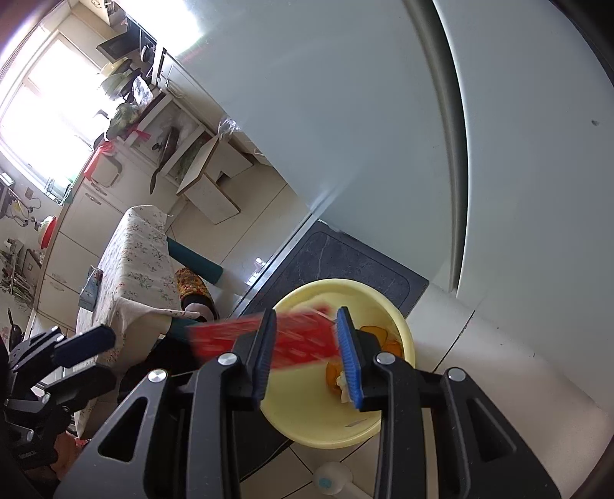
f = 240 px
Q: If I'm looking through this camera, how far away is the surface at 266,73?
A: 0.181 metres from the camera.
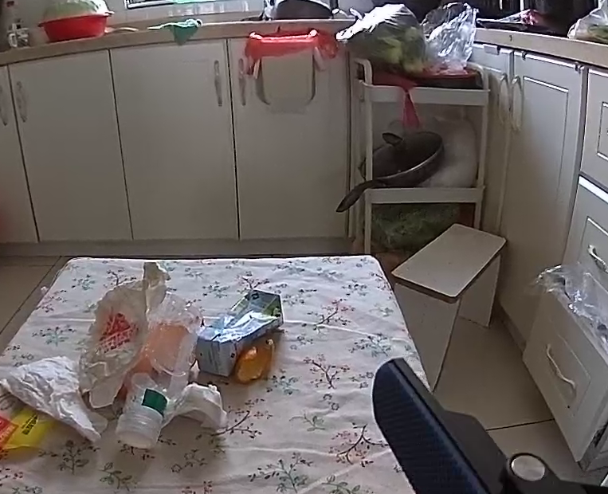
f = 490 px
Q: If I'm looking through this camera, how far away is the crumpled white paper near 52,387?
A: 0.438 metres from the camera.
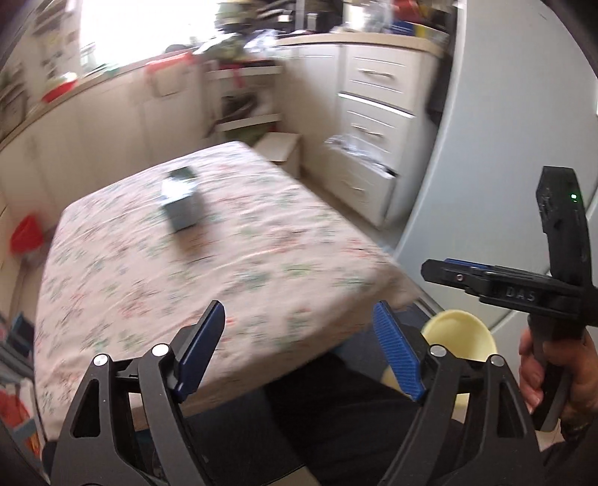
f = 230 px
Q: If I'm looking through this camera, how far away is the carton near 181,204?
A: 0.281 metres from the camera.
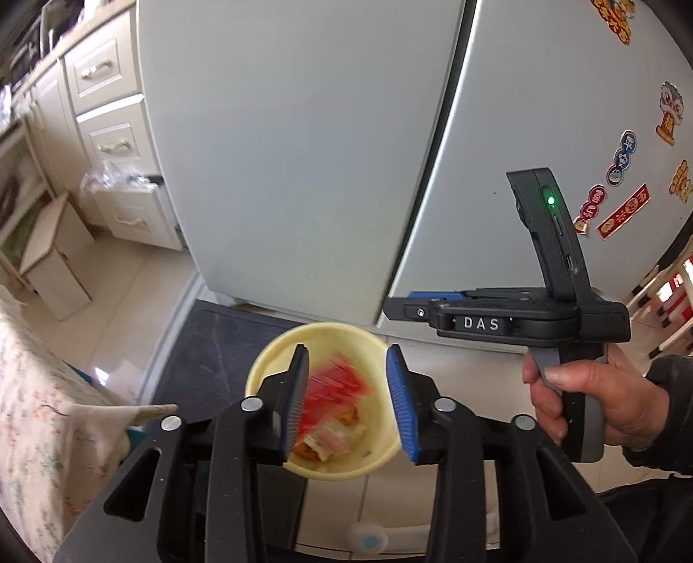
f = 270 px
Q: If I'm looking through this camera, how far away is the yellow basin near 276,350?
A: 0.366 metres from the camera.
